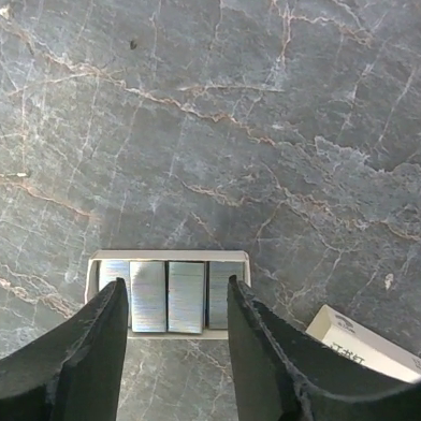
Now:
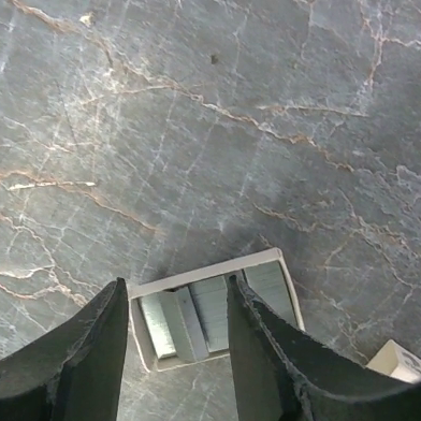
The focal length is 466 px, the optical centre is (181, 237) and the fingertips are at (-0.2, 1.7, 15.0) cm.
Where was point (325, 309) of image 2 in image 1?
[261, 281]
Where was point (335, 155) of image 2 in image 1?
[256, 130]
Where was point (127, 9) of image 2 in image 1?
[44, 0]
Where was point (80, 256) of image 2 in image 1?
[17, 248]
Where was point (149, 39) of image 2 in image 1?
[68, 28]
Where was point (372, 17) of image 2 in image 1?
out of view
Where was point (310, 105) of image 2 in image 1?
[229, 84]
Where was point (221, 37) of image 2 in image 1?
[138, 22]
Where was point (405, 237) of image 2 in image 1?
[329, 205]
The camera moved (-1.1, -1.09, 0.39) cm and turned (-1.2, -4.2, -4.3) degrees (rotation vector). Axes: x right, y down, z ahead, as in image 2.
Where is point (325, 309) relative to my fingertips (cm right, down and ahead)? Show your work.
Match in image 1: (261, 281)
Lens distortion: small
With the camera's turn undone = (261, 281) rotated by (1.2, 4.2, 4.3) degrees = (293, 279)
Parallax in x = 293 - 325 = -32 px
Pixels from centre = 293 - 181 = 112 px
Depth = (focal length * move right - pixels from centre * move ahead) / parallax = (466 * (-1.1) - 112 * 0.39) / (-32) = (-512.6 - 43.68) / (-32) = -556.28 / (-32) = 17.4 cm
Right of the camera = (x - centre x) * depth / focal length = (325 - 181) * 17.4 / 466 = 5.4 cm
Down from the camera = (y - centre y) * depth / focal length = (309 - 237) * 17.4 / 466 = 2.7 cm
From the fingertips = (right, down, depth) - fingertips = (5.4, 2.7, 17.4) - (-0.2, 1.7, 15.0) = (5.6, 1.0, 2.4) cm
Between the fingers? no
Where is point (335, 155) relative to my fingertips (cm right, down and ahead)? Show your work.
Match in image 1: (256, 130)
Lens distortion: small
With the camera's turn undone = (256, 130) rotated by (1.2, 4.2, 4.3) degrees = (300, 125)
Parallax in x = 300 - 335 = -35 px
Pixels from centre = 300 - 181 = 119 px
Depth = (focal length * move right - pixels from centre * move ahead) / parallax = (466 * (-1.1) - 119 * 0.39) / (-35) = (-512.6 - 46.41) / (-35) = -559.01 / (-35) = 16.0 cm
Right of the camera = (x - centre x) * depth / focal length = (335 - 181) * 16.0 / 466 = 5.3 cm
Down from the camera = (y - centre y) * depth / focal length = (155 - 237) * 16.0 / 466 = -2.8 cm
From the fingertips = (right, down, depth) - fingertips = (5.3, -2.8, 16.0) - (-0.2, 1.7, 15.0) = (5.5, -4.5, 1.0) cm
Between the fingers? no
